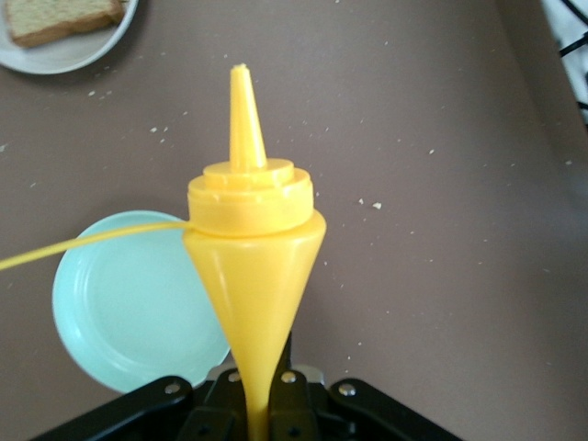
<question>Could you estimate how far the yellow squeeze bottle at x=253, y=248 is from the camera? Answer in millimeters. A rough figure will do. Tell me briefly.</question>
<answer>It's about 98mm away.</answer>
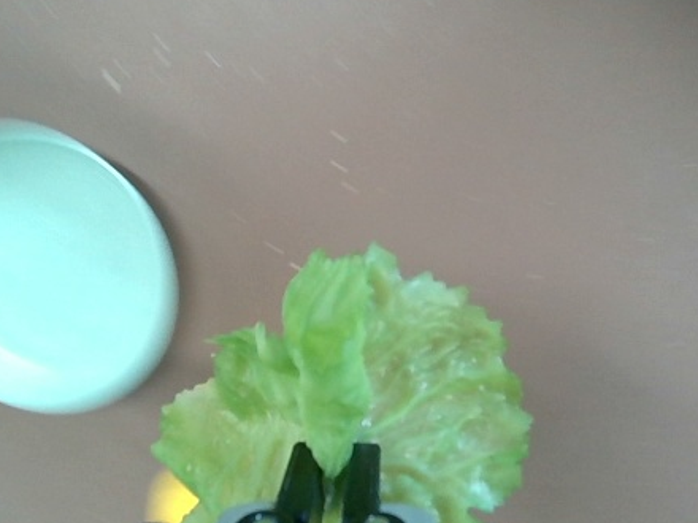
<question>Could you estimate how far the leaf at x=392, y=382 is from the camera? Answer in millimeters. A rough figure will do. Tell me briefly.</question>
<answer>It's about 160mm away.</answer>
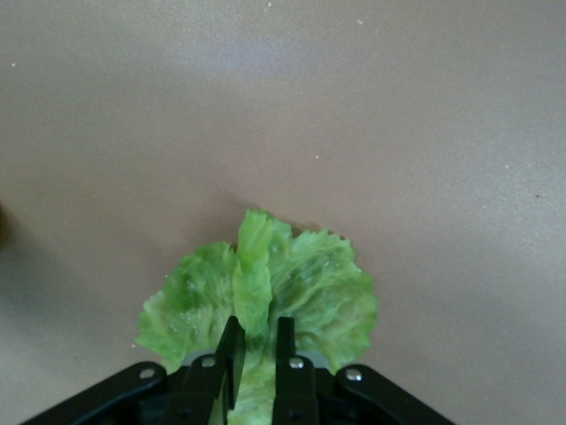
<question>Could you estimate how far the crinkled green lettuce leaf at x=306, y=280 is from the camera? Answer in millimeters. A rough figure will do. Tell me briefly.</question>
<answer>It's about 142mm away.</answer>
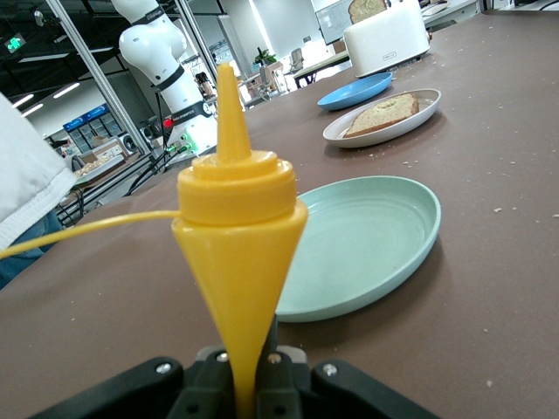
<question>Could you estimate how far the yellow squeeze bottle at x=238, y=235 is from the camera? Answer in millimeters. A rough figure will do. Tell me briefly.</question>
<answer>It's about 102mm away.</answer>
